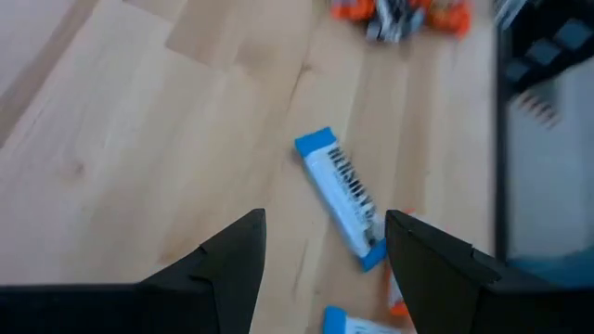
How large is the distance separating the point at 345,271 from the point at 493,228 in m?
0.136

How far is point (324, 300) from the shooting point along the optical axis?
0.591 feet

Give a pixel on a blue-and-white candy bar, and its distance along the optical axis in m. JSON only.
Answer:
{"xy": [341, 197], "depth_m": 0.188}

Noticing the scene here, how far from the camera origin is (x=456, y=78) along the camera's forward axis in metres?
0.270

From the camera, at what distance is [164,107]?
0.588 ft

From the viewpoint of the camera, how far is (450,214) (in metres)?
0.228

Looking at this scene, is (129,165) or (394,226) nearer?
(394,226)

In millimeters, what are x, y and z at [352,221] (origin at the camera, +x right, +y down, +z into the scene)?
(33, 32, 186)

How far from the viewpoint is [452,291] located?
0.068 metres

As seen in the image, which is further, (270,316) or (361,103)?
(361,103)

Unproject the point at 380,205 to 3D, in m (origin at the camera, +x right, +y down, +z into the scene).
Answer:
(0.057, 0.025, 0.210)

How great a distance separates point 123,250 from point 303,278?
0.100 metres

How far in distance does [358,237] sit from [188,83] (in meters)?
0.143

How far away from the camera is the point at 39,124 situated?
0.155 metres

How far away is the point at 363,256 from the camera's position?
0.186m

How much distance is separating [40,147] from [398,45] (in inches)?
10.25

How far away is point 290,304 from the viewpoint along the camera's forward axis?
0.173 m

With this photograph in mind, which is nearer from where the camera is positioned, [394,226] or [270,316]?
[394,226]
